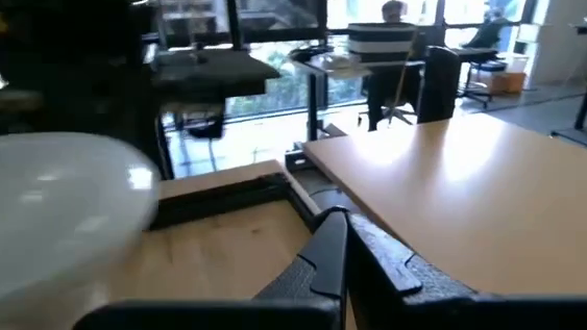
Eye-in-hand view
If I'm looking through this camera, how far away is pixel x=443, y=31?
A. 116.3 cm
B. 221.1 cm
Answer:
B
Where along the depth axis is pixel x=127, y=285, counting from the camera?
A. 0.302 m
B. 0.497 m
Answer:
B
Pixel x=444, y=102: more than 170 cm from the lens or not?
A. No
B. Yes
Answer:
A
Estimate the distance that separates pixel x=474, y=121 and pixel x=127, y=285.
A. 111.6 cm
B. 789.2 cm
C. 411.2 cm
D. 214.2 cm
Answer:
A
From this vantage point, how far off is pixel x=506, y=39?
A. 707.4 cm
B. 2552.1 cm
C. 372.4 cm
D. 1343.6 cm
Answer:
C
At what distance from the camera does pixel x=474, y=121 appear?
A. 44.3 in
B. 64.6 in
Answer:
A
